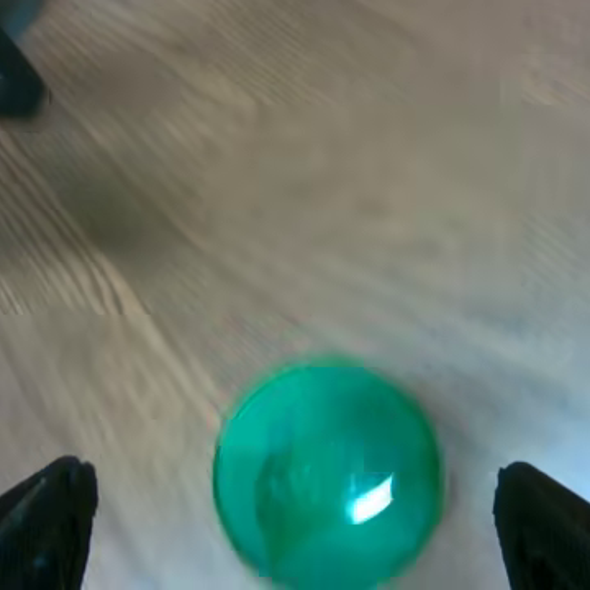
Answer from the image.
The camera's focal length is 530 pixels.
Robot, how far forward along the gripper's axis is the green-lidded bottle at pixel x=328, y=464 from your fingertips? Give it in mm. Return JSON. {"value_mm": 39}
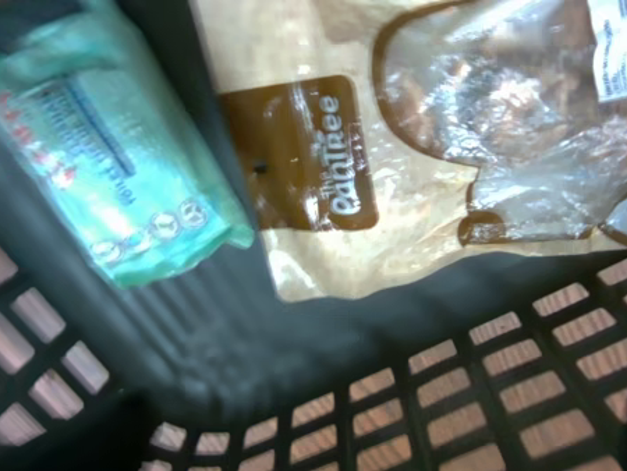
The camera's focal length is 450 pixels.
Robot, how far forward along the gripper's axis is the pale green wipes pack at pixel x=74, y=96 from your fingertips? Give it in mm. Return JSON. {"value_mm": 123}
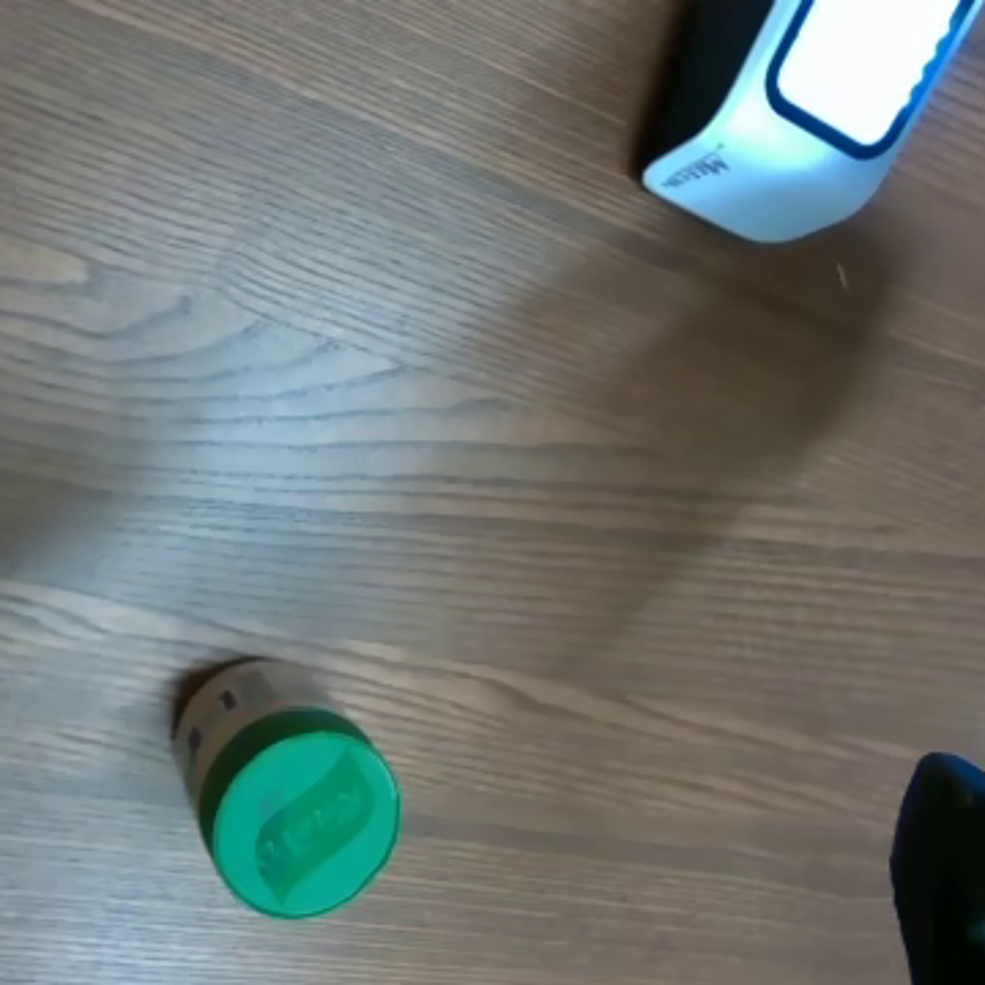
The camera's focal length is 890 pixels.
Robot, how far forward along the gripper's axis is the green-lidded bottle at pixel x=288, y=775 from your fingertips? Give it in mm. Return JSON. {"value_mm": 147}
